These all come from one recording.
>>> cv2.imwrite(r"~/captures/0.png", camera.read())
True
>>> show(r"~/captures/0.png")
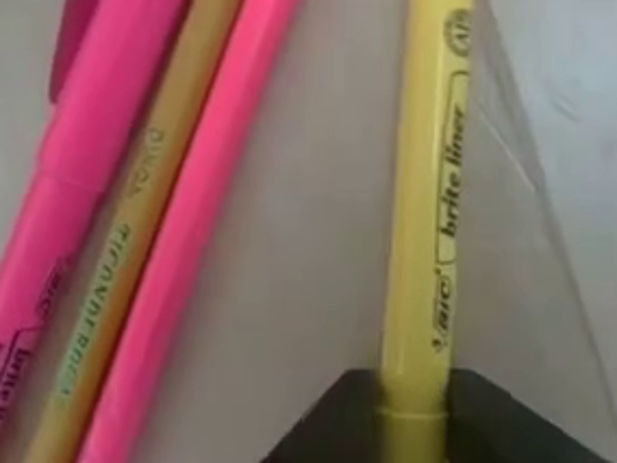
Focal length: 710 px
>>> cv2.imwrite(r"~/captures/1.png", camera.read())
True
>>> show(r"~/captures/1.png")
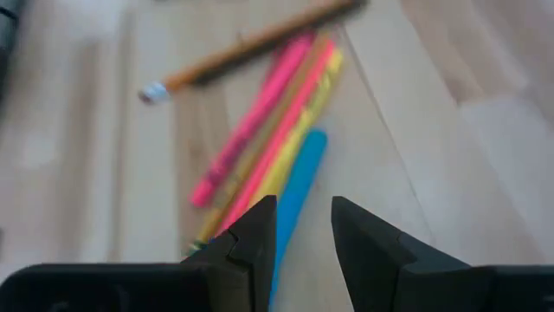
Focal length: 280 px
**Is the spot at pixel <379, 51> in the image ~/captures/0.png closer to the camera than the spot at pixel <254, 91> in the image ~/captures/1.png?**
Yes

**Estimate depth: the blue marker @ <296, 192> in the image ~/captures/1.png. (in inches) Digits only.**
5.8

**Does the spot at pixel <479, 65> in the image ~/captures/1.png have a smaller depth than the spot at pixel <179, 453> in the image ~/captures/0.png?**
No

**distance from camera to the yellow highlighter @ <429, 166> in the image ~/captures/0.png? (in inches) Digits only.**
3.8

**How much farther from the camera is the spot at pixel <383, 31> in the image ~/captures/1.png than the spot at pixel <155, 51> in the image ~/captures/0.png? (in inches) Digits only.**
3.6

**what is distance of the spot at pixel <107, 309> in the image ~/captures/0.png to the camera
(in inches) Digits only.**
4.1

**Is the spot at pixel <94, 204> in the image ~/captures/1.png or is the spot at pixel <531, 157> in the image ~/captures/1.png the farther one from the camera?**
spot at pixel <94, 204> in the image ~/captures/1.png

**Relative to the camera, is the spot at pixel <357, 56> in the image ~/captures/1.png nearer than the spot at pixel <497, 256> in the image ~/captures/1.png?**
No

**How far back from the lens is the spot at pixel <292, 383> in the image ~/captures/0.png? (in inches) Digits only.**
4.1

